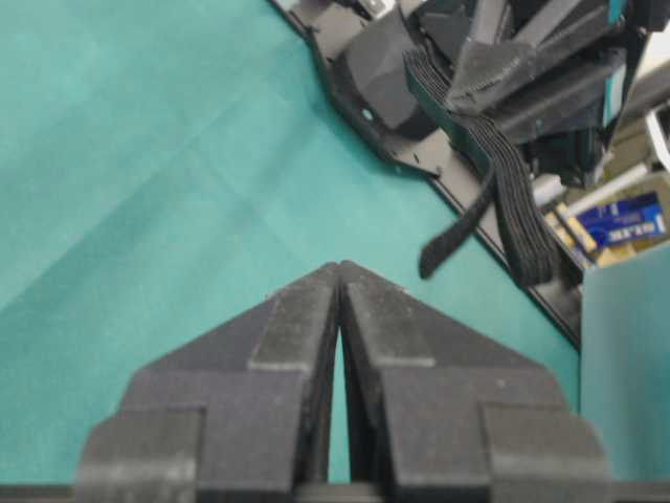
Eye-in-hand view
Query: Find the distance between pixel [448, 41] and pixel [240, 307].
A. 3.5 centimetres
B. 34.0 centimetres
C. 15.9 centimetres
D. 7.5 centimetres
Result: B.
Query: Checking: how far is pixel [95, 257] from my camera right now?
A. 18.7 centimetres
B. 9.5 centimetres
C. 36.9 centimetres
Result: C.
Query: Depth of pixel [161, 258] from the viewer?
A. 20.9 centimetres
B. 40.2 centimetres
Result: B.
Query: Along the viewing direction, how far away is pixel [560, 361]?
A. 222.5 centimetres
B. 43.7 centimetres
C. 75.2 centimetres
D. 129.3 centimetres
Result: C.
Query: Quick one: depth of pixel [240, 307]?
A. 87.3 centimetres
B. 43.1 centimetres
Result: B.
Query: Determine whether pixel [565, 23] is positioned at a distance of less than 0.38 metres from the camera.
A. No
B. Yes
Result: B.
